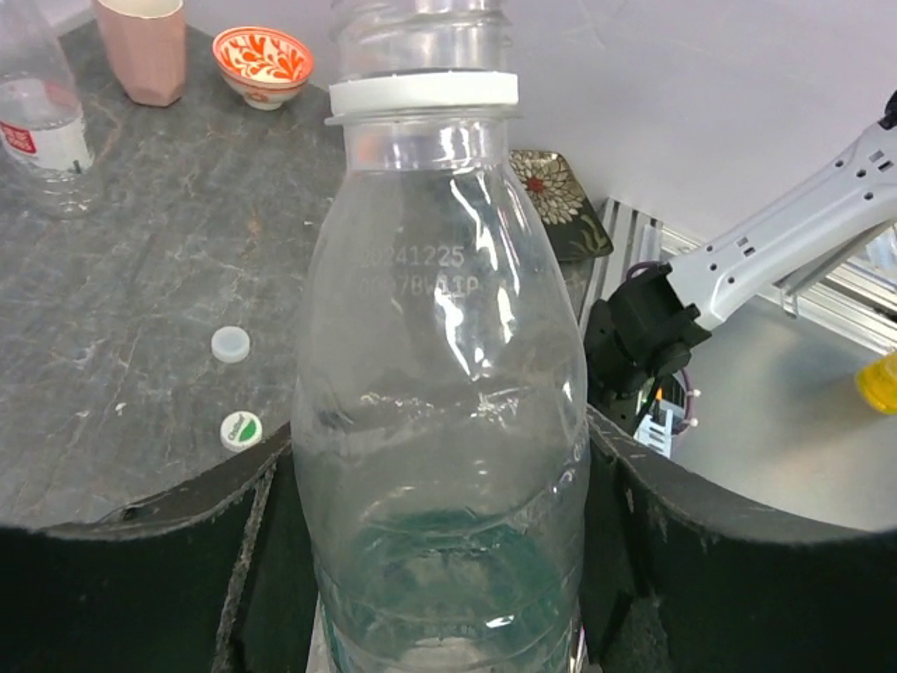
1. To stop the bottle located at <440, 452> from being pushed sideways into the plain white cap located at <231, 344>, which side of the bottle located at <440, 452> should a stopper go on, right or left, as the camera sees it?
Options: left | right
left
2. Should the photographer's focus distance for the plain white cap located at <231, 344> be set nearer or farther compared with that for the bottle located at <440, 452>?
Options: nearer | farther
farther
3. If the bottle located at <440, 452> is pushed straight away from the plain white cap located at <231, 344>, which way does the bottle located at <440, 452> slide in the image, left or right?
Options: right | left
right
